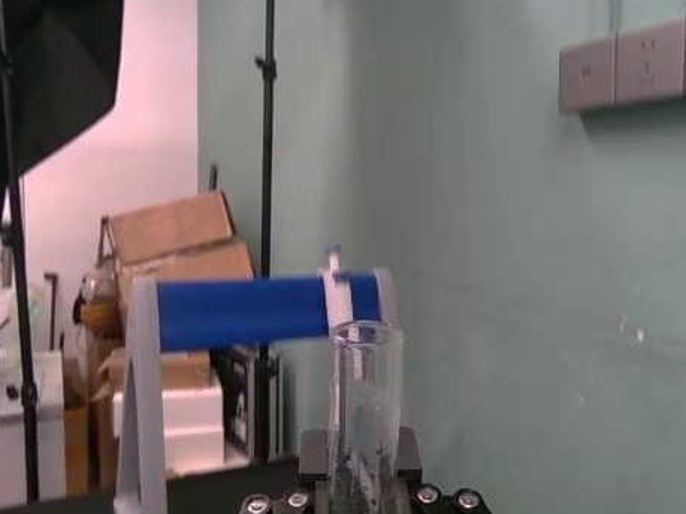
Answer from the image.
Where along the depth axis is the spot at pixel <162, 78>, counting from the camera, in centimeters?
Depth: 257.4 cm.

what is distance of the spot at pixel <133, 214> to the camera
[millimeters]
The camera is 1752 mm from the spot at pixel <133, 214>.

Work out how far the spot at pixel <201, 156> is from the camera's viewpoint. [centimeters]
260.2 cm.

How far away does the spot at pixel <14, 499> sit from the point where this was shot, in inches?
Roughly 44.2 in from the viewpoint.

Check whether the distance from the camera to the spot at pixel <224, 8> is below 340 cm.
yes

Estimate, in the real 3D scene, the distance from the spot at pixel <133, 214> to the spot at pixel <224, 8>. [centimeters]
Looks like 99.4 cm.

